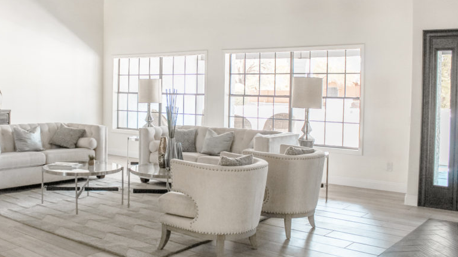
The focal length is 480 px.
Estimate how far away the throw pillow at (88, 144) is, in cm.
730.5
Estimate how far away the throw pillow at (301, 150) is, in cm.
486.5
